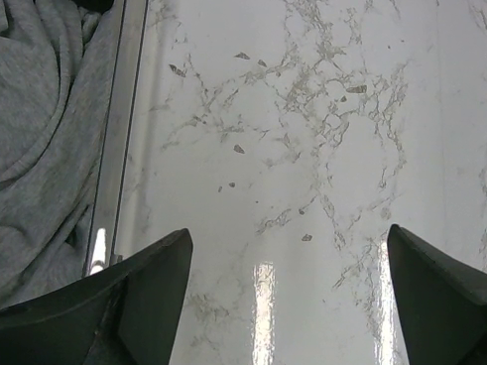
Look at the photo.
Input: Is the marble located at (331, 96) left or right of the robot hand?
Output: right
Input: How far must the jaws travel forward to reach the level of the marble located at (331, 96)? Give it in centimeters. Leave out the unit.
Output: 24.8
